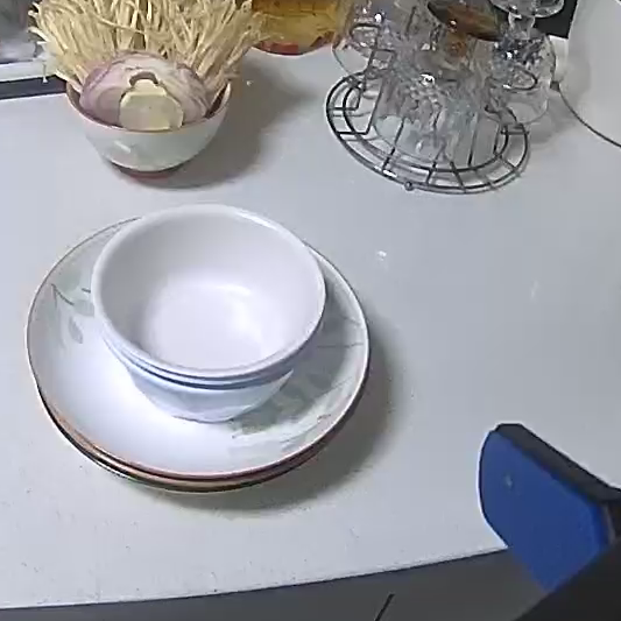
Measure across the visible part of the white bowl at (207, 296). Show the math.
Real size ≈ 12.2 cm
Opposite edges: (91, 297), (325, 297)
Apparent size = 325 − 91 = 234 px
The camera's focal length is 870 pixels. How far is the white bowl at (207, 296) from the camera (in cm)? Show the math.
Distance = focal length × real size / apparent size = 870 × 12.2 / 234 = 45.4 cm
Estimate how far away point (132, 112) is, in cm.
57.1
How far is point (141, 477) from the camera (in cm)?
41.9
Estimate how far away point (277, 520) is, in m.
0.441
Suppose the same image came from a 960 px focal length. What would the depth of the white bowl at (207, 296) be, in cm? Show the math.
Distance = focal length × real size / apparent size = 960 × 12.2 / 234 = 50.1 cm
